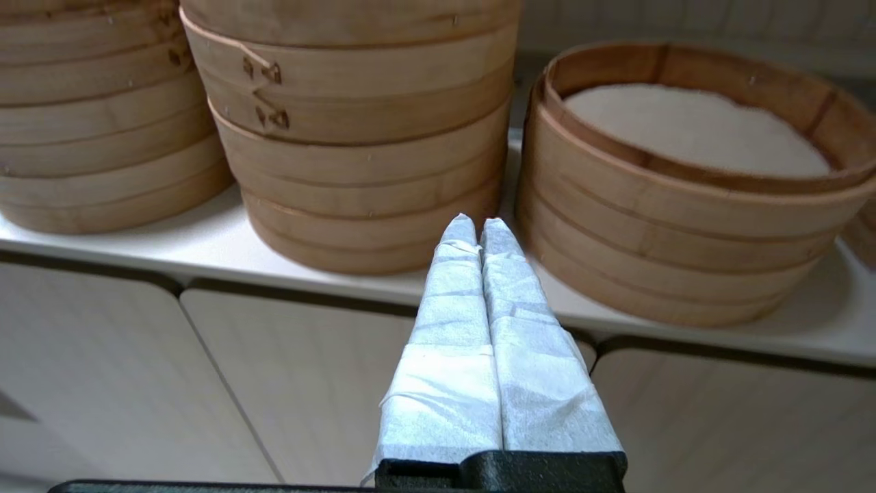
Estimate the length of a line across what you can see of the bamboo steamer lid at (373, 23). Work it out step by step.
Physical span: about 22.4 cm
Endpoints: (196, 23), (506, 23)
Apparent span = 506 - 196 = 310 px
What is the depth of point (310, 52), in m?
0.288
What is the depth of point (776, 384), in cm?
39.0
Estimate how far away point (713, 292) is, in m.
0.340
